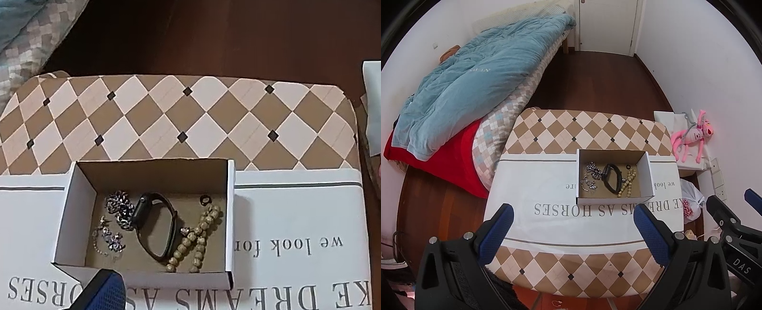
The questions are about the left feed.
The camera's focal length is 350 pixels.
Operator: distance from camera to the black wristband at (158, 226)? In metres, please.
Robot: That's 0.405 metres.
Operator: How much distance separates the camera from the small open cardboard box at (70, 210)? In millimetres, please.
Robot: Its depth is about 369 millimetres.
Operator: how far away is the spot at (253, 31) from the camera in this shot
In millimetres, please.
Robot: Around 1314 millimetres.
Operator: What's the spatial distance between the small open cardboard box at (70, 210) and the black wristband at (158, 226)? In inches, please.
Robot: Close to 4.1 inches.
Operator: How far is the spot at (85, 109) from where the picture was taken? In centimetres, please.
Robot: I'd estimate 53.3 centimetres.
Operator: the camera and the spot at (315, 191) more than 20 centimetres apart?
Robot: yes
